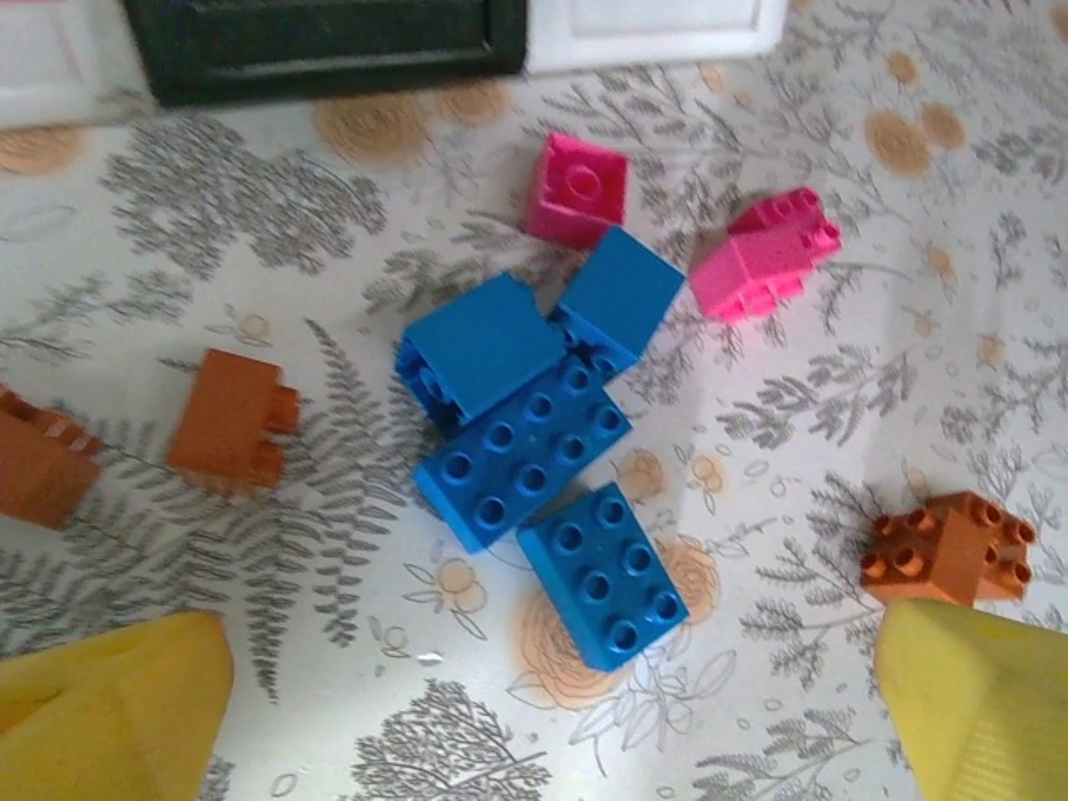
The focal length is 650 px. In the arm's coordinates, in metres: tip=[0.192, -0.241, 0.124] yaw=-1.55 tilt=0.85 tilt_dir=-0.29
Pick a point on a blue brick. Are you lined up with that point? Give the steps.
Blue brick: pixel (591, 554)
Going straight down, the gripper lands at: (428, 640)
Offset right in the picture ≈ 0.044 m
Offset up in the picture ≈ 0.023 m
Picture right, in the arm's axes = (cos(yaw), sin(yaw)) = (cos(-1.55), sin(-1.55)) = (0.021, -1.000)
Picture up, in the arm's axes = (-sin(yaw), cos(yaw)) = (1.000, 0.021)
Move = offset right × picture right + offset up × picture up = 0.044 × (0.021, -1.000) + 0.023 × (1.000, 0.021) = (0.024, -0.044) m
New position = tip + move = (0.192, -0.241) + (0.024, -0.044) = (0.216, -0.285) m
Distance to move = √(0.024² + (-0.044)²) = 0.050 m
Lined up (within 0.02 m)? 0.050 ≥ 0.02, so no
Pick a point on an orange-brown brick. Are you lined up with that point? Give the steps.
Orange-brown brick: pixel (50, 471)
Going straight down, the gripper lands at: (428, 640)
Offset right in the picture ≈ -0.094 m
Offset up in the picture ≈ 0.037 m
Picture right, in the arm's axes = (cos(yaw), sin(yaw)) = (cos(-1.55), sin(-1.55)) = (0.021, -1.000)
Picture up, in the arm's axes = (-sin(yaw), cos(yaw)) = (1.000, 0.021)
Move = offset right × picture right + offset up × picture up = -0.094 × (0.021, -1.000) + 0.037 × (1.000, 0.021) = (0.035, 0.095) m
New position = tip + move = (0.192, -0.241) + (0.035, 0.095) = (0.227, -0.146) m
Distance to move = √(0.035² + 0.095²) = 0.101 m
Lined up (within 0.02 m)? 0.101 ≥ 0.02, so no
